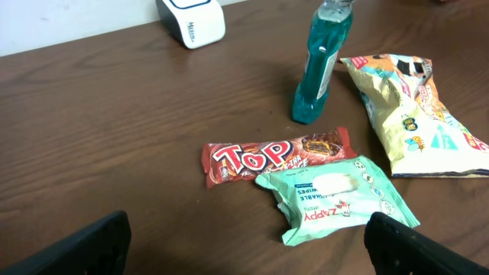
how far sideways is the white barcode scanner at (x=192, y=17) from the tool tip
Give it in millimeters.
left: 89
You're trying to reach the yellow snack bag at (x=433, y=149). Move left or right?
right
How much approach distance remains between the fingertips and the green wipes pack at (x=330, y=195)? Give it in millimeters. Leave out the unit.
102
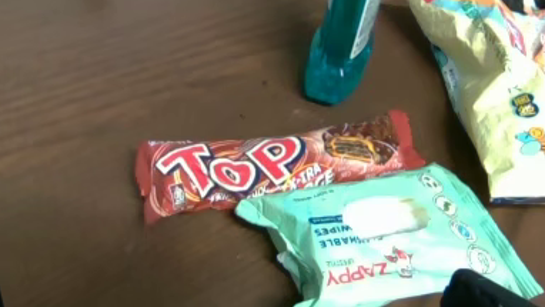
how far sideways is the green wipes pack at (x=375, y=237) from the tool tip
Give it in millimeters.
right: 75
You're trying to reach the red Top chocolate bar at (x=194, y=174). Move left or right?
left
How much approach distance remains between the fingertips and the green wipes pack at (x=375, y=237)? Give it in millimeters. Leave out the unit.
102
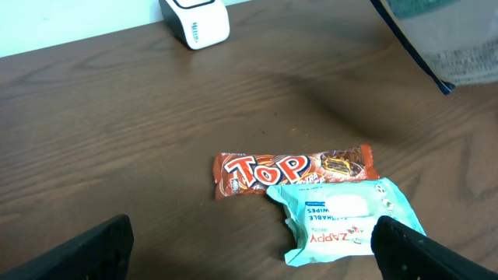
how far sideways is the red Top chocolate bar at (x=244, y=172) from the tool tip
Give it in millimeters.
left: 5
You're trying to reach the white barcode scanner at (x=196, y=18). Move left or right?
left
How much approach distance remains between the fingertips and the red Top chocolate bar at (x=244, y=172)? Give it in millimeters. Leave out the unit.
146
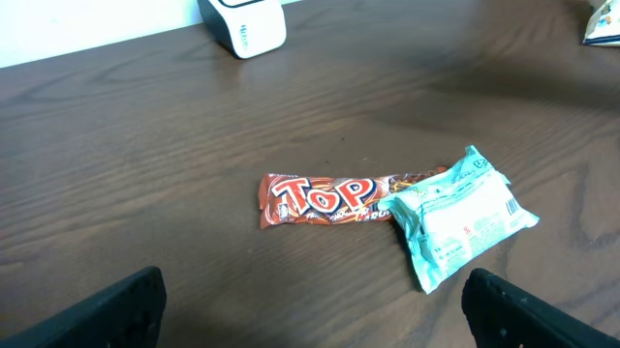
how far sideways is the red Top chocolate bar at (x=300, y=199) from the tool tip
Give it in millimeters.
left: 9
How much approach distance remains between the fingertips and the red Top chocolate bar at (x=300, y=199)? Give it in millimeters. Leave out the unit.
149
